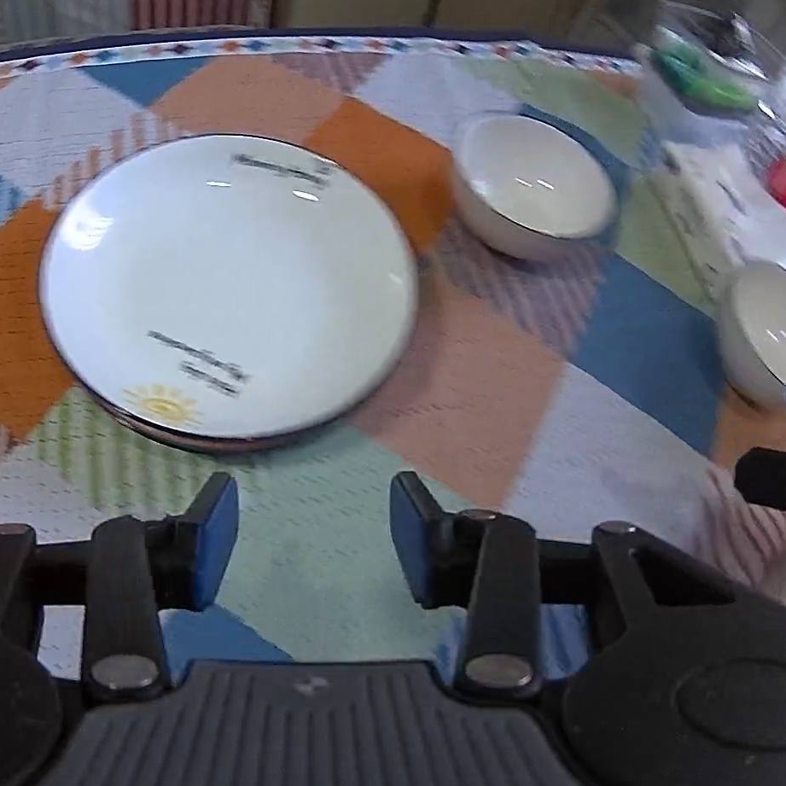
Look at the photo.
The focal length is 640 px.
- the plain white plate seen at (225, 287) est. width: 0.200 metres
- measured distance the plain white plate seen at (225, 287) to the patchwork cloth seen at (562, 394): 0.219 metres
